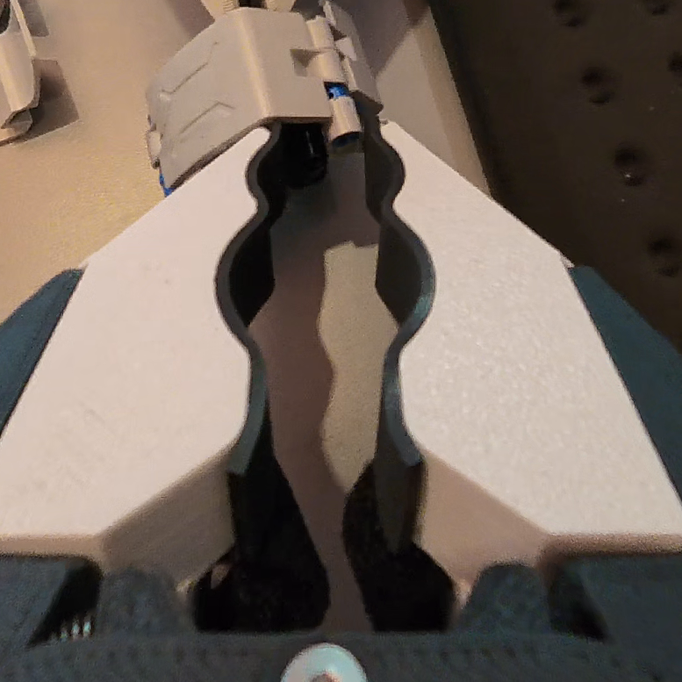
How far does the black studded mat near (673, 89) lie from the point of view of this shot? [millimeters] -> around 164 millimeters
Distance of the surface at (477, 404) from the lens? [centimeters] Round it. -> around 8 centimeters
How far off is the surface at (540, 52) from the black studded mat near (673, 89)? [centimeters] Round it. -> around 3 centimeters
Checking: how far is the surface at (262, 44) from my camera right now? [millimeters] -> around 126 millimeters
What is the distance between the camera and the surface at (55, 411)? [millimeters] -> around 77 millimeters
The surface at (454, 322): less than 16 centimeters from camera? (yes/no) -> yes
